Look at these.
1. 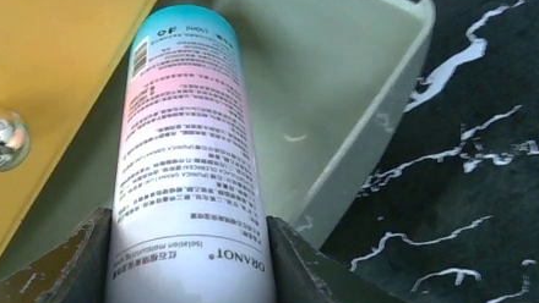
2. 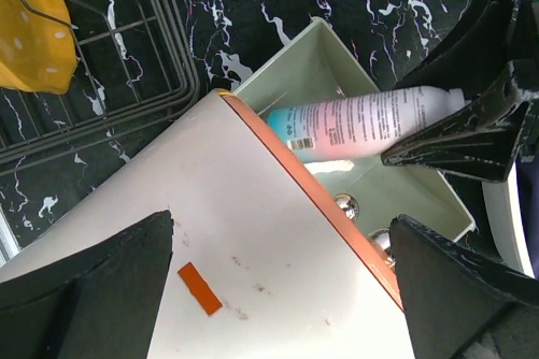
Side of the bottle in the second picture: right.
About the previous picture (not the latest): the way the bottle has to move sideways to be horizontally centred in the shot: right.
